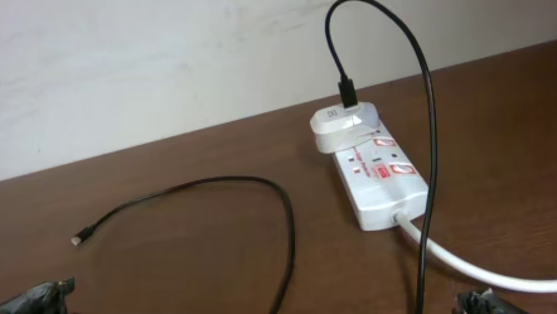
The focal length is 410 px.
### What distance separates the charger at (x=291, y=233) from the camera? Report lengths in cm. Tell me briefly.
About 37.4 centimeters from the camera.

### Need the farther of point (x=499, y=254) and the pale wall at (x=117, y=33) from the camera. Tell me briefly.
The pale wall at (x=117, y=33) is more distant.

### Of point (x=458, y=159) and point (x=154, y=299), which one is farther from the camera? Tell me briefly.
Looks like point (x=458, y=159).

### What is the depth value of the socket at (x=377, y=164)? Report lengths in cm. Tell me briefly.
Approximately 39.3 centimeters.

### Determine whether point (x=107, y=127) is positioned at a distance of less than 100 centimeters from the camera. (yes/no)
yes

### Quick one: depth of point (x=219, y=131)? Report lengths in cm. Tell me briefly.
Roughly 60.5 centimeters.

